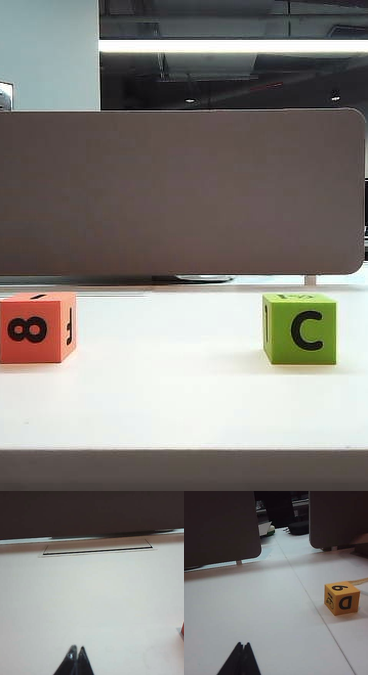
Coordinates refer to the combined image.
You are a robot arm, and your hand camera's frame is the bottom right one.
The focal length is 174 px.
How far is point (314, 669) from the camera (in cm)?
26.6
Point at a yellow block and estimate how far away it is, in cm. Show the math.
Position in the image: (342, 597)
Opposite edges: (324, 600), (360, 595)
Apparent size = √((360 − 324)² + (600 − 595)²) = 36 px
Physical size ≈ 7.6 cm
Distance = focal length × physical size / apparent size = 174 × 7.6 / 36 = 36.7 cm
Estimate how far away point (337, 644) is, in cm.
30.4
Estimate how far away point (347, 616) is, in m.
0.365
